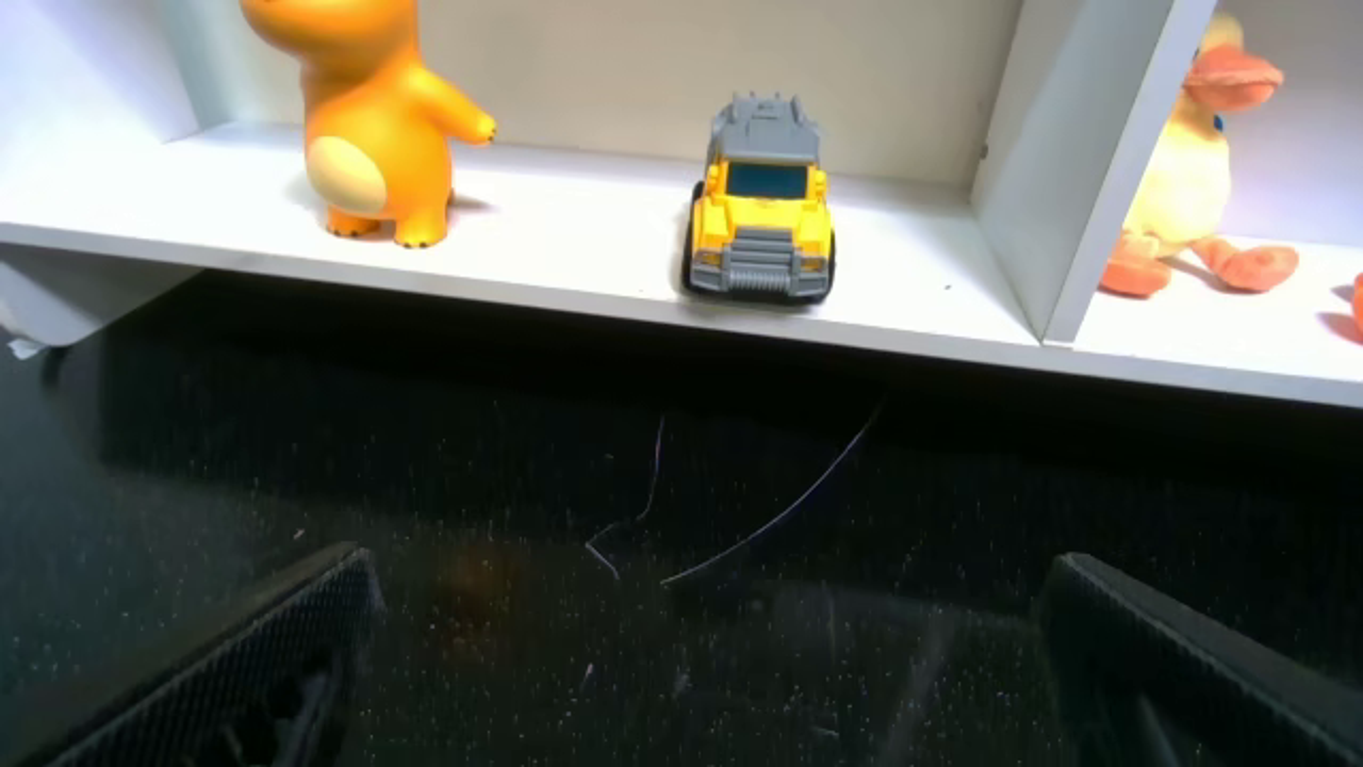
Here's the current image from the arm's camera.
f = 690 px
How wide should I open the fingers to get around the yellow truck? No need to be exact. Answer: 2 inches.
